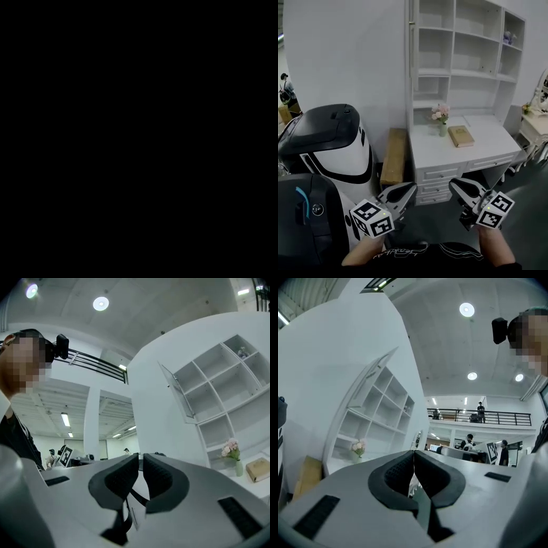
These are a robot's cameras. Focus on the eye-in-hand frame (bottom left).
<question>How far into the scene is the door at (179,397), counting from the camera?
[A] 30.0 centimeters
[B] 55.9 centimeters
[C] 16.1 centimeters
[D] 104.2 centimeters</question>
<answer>B</answer>
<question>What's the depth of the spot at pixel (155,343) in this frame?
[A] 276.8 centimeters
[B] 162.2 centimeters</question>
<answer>B</answer>
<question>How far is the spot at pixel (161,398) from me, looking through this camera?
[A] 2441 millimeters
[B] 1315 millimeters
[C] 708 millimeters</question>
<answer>B</answer>
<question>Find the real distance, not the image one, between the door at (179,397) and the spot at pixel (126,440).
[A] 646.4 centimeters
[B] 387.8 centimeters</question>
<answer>A</answer>
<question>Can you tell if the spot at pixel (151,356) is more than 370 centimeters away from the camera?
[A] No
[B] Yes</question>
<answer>A</answer>
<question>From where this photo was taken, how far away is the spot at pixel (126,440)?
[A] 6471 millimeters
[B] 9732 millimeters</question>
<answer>A</answer>
